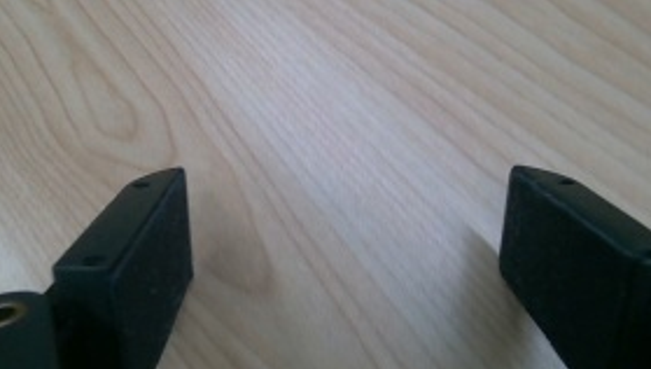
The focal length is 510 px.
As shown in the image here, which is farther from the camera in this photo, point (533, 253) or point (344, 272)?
point (344, 272)

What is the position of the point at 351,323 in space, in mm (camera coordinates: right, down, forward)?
(5, 28, 104)

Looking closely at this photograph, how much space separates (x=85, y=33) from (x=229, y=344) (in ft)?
0.309

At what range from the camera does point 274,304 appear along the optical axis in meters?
0.105

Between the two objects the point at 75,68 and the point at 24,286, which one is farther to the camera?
the point at 75,68

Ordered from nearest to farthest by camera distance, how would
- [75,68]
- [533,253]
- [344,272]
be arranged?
[533,253] < [344,272] < [75,68]

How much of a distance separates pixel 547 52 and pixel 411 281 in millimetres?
79

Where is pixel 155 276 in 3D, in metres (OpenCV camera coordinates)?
(-0.025, 0.014, 0.074)

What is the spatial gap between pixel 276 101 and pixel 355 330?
0.195ft

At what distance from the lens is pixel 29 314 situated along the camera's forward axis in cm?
6.1

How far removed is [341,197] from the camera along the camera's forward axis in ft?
0.386

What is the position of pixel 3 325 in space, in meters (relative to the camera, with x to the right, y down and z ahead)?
(-0.038, 0.017, 0.059)

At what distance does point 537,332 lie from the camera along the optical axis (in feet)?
0.350

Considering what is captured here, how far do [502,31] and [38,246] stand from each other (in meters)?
0.132

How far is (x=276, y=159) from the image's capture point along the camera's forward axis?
0.397ft

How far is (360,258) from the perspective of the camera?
111 mm

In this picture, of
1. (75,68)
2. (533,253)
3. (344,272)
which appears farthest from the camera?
(75,68)

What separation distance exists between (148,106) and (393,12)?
0.074 metres

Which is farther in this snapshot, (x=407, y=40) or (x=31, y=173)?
(x=407, y=40)

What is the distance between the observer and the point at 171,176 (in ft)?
0.286

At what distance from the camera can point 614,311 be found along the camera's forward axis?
69 millimetres

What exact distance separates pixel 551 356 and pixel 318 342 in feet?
0.155

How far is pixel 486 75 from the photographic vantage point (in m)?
0.137
